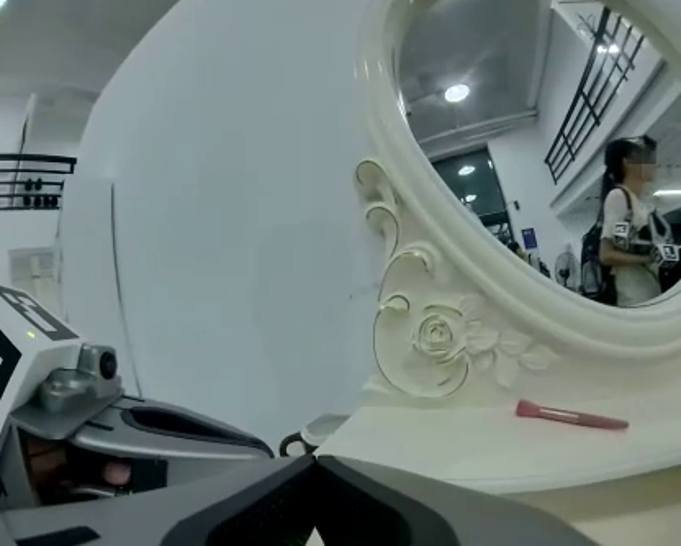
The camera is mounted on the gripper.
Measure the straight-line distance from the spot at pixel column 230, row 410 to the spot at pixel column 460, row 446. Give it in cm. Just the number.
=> 52.6
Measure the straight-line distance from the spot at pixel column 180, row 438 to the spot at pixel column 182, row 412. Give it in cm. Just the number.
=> 4.4
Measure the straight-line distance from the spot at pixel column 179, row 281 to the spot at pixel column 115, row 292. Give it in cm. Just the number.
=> 64.3
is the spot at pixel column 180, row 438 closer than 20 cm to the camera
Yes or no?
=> Yes.
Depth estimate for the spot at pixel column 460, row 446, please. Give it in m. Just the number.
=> 0.179
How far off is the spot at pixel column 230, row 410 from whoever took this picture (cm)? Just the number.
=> 49.5
